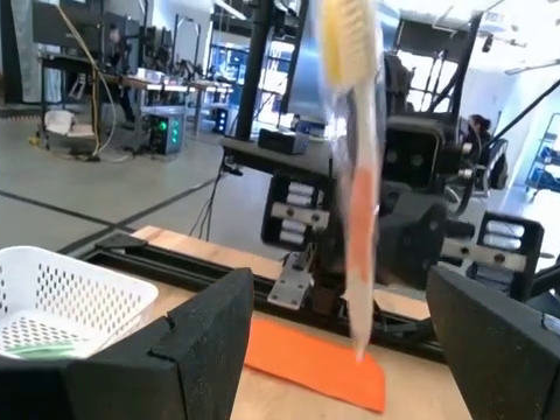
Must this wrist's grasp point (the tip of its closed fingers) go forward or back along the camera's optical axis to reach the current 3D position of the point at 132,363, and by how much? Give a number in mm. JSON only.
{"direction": "back", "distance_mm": 51}

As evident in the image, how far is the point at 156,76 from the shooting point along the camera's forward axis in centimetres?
489.0

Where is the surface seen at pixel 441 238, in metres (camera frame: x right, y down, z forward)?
(0.099, 0.017, 0.224)

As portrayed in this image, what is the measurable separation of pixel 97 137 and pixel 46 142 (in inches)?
20.07

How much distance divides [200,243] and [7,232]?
2.239 m

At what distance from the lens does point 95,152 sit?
4251mm

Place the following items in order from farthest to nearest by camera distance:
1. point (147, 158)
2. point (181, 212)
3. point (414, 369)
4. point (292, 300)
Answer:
point (147, 158)
point (181, 212)
point (292, 300)
point (414, 369)

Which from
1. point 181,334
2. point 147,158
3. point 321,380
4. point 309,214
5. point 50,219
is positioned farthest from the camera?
point 147,158

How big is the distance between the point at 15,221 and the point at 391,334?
9.085 ft

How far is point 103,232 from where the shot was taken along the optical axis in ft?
8.686

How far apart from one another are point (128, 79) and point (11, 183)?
1.817 meters

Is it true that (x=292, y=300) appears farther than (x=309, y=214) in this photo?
Yes

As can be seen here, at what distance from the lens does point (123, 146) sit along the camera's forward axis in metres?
4.765

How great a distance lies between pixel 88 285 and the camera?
45.4cm

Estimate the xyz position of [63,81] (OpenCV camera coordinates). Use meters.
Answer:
(-2.410, -1.440, 4.357)

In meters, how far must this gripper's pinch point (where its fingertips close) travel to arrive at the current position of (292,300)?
0.480

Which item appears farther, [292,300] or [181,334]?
[292,300]

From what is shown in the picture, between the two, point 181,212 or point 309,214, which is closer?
point 309,214

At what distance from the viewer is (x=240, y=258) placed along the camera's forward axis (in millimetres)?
712

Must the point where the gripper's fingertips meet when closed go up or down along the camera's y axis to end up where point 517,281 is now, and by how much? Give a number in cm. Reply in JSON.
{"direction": "down", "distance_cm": 2.4}

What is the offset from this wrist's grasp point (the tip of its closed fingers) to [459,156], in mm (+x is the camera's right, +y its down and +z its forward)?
(105, -56, 142)

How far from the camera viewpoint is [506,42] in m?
3.919

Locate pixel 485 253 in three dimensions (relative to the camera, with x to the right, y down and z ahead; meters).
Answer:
(0.129, 0.027, 0.227)

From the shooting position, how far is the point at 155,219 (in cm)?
296.1

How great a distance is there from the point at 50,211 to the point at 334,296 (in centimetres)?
283.4

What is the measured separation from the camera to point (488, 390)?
0.243ft

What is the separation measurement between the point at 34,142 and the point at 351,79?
5056mm
